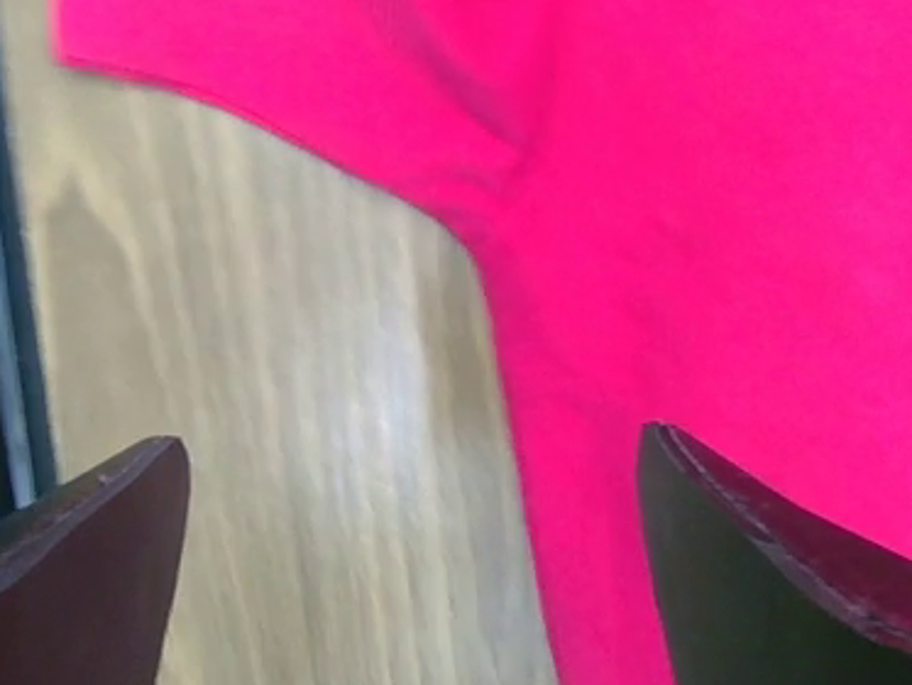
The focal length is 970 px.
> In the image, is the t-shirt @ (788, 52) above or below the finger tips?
above
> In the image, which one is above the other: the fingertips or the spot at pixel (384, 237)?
the spot at pixel (384, 237)
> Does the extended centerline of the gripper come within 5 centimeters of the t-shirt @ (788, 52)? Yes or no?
no
